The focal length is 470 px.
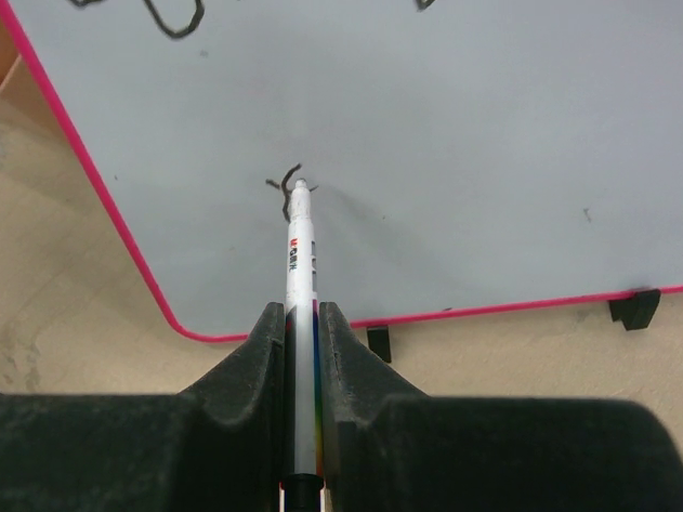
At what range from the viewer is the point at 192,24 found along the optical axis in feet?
0.557

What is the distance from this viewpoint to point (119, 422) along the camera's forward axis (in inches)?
1.25

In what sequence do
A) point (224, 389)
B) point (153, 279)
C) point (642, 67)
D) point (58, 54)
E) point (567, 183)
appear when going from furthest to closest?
point (153, 279)
point (567, 183)
point (642, 67)
point (58, 54)
point (224, 389)

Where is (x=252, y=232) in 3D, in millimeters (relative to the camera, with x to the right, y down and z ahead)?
(-45, -12, 236)

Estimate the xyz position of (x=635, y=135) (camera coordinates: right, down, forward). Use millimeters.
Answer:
(129, -53, 215)

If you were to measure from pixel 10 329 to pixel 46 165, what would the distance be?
0.125 m

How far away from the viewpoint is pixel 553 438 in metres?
0.033

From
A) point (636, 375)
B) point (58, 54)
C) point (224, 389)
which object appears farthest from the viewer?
point (636, 375)

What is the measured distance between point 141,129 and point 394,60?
4.26 inches

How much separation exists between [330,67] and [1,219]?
0.967 ft

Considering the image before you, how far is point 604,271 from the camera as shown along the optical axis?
27.2cm

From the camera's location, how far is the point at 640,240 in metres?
0.259

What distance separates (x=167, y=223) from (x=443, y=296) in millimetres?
158

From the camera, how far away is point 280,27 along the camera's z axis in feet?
0.568

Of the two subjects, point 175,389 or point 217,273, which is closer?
point 217,273

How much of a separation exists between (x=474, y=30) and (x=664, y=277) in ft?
0.631

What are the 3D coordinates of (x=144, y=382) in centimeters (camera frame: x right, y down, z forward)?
(-13.4, 8.6, 30.9)

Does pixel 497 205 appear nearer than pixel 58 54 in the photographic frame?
No

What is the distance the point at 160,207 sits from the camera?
221 millimetres

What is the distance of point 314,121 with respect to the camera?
0.199 m

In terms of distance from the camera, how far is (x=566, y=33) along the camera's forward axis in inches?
7.20

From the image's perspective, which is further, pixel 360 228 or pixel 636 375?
pixel 636 375
